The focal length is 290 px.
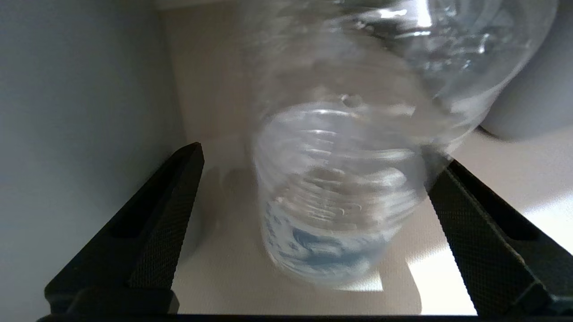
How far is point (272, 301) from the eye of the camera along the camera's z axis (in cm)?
18.1
